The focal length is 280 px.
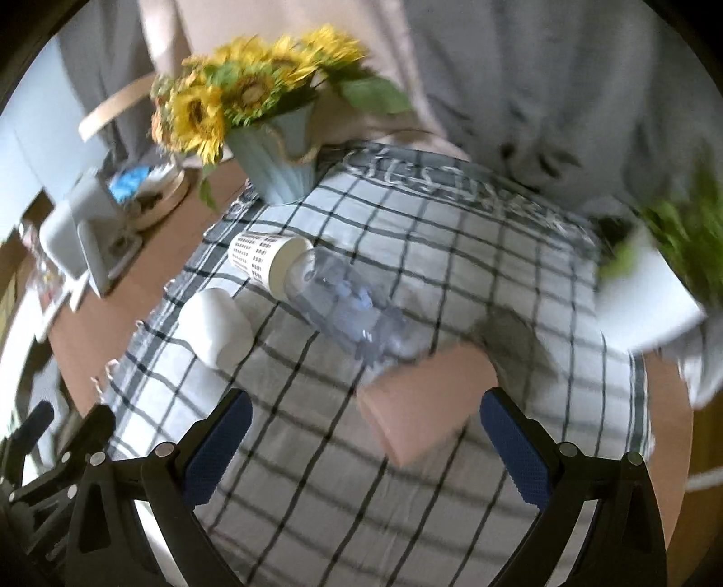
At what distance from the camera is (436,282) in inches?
12.54

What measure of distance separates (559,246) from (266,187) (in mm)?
452

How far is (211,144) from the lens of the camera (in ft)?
0.739

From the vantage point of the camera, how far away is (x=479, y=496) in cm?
20.0

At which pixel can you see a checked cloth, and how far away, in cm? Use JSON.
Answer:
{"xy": [407, 497], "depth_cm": 20.6}

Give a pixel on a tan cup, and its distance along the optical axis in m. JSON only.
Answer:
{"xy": [425, 407], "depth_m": 0.188}

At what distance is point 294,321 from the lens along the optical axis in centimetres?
29.9

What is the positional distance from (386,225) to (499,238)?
0.534 feet

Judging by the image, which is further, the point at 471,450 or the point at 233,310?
the point at 233,310

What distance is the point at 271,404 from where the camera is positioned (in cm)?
25.4

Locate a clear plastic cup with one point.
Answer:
[348,312]

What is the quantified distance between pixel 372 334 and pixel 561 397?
0.221 meters

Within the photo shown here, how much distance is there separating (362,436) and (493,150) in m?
0.404

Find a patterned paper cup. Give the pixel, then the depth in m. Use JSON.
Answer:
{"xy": [267, 260], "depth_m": 0.265}

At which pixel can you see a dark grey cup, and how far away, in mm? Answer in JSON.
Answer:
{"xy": [511, 339], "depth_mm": 278}

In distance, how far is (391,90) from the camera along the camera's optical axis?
0.278 metres

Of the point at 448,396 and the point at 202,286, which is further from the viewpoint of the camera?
the point at 202,286

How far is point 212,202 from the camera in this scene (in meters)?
0.322

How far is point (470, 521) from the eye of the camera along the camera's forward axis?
18.8cm

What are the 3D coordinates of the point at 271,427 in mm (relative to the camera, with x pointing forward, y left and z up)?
(243, 91, -113)

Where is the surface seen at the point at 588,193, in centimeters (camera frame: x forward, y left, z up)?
(27.4, -31.5, 16.6)

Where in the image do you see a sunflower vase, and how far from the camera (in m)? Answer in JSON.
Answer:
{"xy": [280, 167], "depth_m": 0.336}

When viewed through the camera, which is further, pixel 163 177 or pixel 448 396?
pixel 163 177
